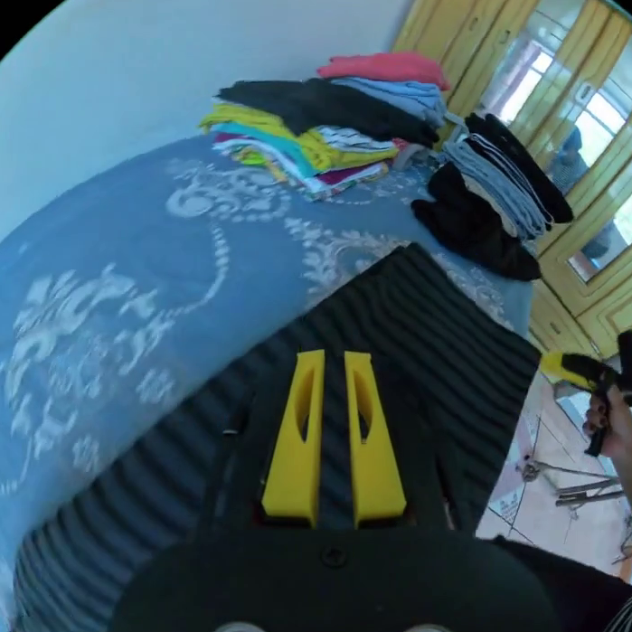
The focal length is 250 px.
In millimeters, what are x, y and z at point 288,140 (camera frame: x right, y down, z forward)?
(-65, -390, 501)

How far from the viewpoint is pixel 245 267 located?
16.12 inches

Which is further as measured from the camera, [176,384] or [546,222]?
[546,222]

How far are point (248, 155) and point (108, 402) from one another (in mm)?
636

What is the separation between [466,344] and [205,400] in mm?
371

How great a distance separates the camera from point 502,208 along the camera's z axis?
0.67 meters

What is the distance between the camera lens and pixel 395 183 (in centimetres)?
74.8

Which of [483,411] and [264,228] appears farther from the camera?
[264,228]

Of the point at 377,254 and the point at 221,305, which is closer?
the point at 221,305

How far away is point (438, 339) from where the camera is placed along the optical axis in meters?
0.35

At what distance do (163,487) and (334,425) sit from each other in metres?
0.19

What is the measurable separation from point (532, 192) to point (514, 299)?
0.38m

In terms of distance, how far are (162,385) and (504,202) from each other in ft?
3.25

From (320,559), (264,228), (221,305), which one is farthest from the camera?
(264,228)

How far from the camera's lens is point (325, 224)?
519mm

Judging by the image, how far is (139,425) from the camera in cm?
24.0

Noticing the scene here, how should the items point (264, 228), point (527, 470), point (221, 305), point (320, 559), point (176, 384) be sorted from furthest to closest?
point (527, 470) → point (264, 228) → point (221, 305) → point (176, 384) → point (320, 559)

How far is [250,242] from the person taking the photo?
1.463 ft

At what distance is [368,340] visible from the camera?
0.33 metres

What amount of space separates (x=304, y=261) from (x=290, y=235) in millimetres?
75

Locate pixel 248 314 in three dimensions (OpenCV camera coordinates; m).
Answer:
(-0.096, -0.004, 0.357)

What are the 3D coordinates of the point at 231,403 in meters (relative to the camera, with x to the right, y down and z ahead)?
(-0.087, 0.085, 0.238)

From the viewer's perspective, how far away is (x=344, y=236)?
0.51 m
